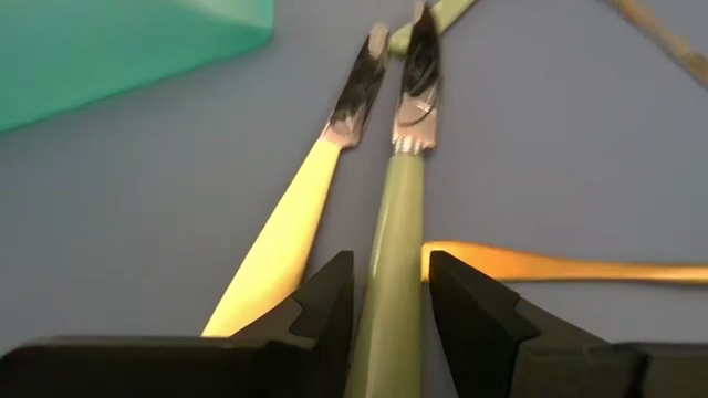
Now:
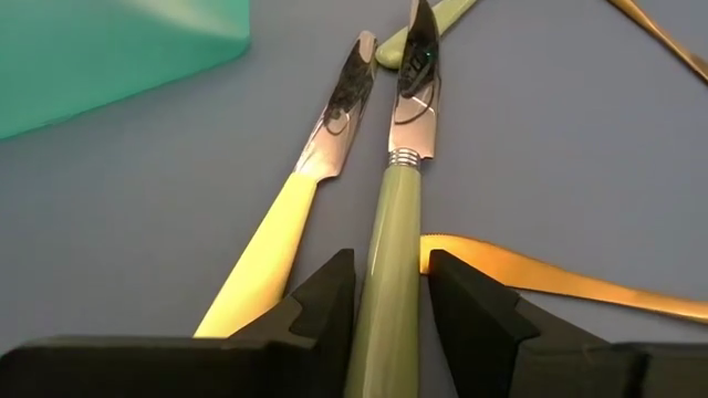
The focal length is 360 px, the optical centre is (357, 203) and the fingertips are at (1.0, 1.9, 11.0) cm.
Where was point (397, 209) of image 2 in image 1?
[400, 202]
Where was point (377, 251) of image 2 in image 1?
[380, 246]
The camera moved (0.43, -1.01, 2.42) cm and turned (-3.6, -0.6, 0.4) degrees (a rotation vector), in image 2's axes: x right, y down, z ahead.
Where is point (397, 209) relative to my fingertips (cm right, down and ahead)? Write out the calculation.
Match in image 1: (400, 202)
Lens distortion: small
Corrected for the turn = (400, 202) rotated by (3.6, 0.6, -0.4) degrees = (404, 179)
Disparity in y = 179 − 209 = -30 px
Pixels from centre = 179 − 203 = -24 px
Depth = (focal length × move down − pixels from centre × move ahead) / disparity = (360 × (-1.01) − (-24) × 2.42) / (-30) = (-363.6 − (-58.08)) / (-30) = -305.52 / (-30) = 10.2 cm
Right of the camera = (x − centre x) × depth / focal length = (397 − 357) × 10.2 / 360 = 1.1 cm
Down from the camera = (y − centre y) × depth / focal length = (209 − 203) × 10.2 / 360 = 0.2 cm
From the fingertips = (right, down, depth) − fingertips = (1.1, 0.2, 10.2) − (1.0, 1.9, 11.0) = (0.1, -1.7, -0.8) cm
If I closed now, would that point be between the fingertips? no
